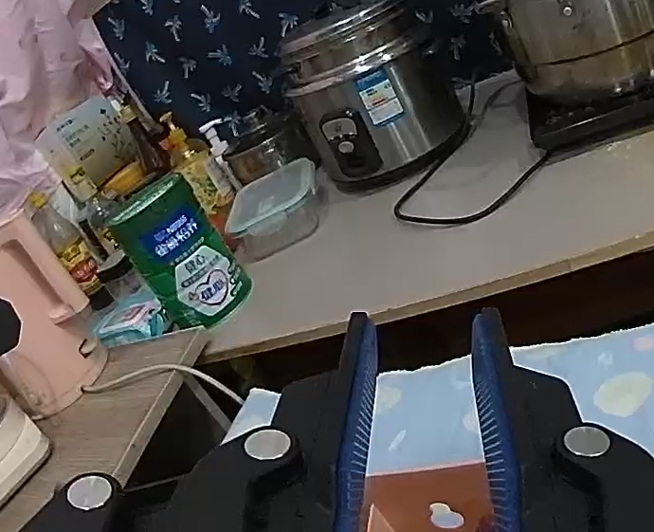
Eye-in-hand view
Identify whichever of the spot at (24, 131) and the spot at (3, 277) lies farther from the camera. the spot at (24, 131)
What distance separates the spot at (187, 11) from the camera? 109.8 centimetres
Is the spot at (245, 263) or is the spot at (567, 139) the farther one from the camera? the spot at (245, 263)
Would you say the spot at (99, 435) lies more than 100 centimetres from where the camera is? no
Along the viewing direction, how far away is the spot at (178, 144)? 105.5 centimetres
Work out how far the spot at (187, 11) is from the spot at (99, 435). 84.8 centimetres
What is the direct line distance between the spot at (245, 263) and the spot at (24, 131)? 55.6 centimetres
